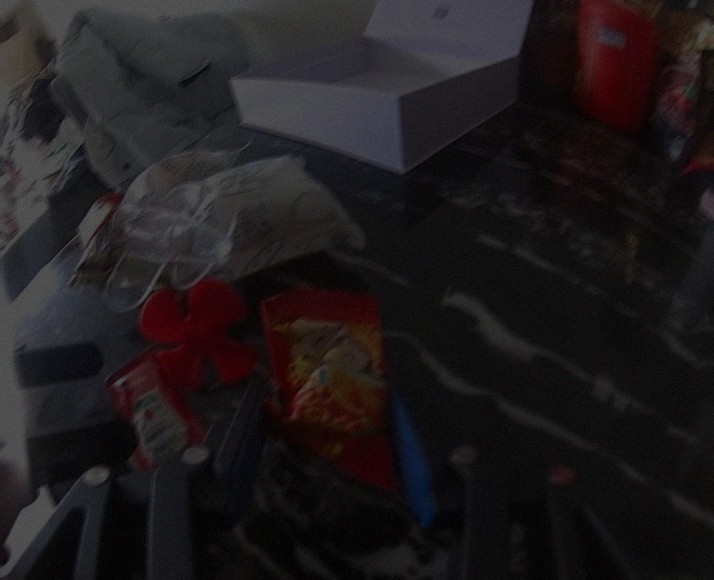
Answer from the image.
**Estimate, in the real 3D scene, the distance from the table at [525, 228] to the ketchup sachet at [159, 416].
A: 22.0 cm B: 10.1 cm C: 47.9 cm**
A

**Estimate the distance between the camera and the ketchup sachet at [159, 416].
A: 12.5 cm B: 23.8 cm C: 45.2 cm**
A

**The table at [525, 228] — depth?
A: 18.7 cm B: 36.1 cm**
A

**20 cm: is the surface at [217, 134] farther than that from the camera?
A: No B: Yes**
B

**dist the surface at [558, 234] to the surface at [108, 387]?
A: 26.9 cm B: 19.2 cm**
A

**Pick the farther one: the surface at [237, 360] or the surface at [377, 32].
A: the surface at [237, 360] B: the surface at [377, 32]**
B

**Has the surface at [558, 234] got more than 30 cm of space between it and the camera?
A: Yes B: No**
B

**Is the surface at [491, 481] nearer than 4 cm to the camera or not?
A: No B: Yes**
A

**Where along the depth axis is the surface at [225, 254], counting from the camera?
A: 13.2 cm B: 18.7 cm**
A

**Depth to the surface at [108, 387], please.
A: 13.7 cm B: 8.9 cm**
A

